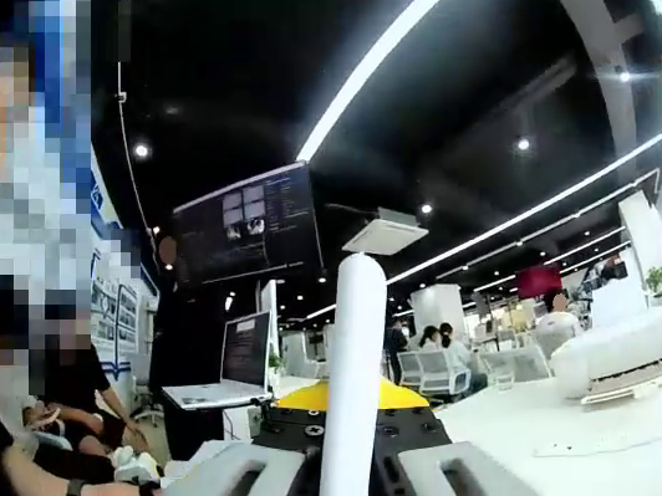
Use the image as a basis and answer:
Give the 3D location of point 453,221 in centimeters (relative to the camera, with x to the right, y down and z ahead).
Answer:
(195.5, -44.2, 387.1)

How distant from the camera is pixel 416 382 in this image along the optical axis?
302.0 centimetres

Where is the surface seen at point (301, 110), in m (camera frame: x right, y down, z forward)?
(-0.283, -1.260, 2.144)

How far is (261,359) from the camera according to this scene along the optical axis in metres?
0.667

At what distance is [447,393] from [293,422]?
3178 millimetres

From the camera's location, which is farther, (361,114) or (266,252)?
(361,114)

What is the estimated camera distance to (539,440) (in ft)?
0.870

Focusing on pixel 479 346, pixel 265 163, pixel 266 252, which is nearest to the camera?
pixel 266 252

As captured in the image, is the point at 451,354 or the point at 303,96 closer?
the point at 303,96

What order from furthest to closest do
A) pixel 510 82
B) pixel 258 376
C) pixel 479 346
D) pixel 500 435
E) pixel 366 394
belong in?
pixel 479 346, pixel 510 82, pixel 258 376, pixel 500 435, pixel 366 394

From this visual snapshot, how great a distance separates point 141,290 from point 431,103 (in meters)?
4.904

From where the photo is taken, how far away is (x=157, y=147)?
87.78 inches

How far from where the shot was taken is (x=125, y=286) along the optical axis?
2.867m

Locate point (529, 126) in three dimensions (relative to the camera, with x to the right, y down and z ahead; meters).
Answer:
(2.145, -1.411, 2.045)

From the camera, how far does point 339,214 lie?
3481 mm

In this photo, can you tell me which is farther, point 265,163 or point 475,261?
point 475,261

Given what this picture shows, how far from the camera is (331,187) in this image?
10.239ft

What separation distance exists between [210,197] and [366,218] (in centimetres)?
271.1

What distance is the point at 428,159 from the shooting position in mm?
2725

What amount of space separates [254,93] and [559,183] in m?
4.217

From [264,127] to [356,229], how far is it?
190.2 cm

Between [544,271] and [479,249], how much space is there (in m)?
2.660

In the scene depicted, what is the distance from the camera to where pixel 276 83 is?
1.895m
